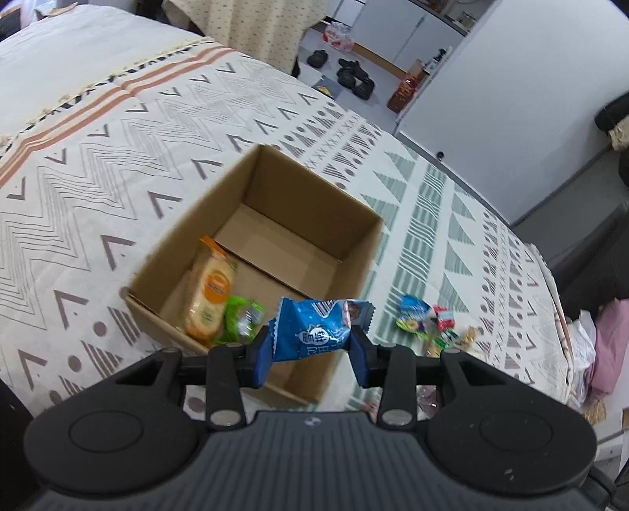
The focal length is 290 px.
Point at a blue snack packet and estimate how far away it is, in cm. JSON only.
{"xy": [306, 327], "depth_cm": 13.4}
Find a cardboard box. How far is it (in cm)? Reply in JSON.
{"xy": [298, 236], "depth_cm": 34.7}
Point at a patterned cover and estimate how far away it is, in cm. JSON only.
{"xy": [108, 169], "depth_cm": 29.8}
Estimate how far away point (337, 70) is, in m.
1.694
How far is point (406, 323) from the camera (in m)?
0.341
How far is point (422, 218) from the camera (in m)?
0.488
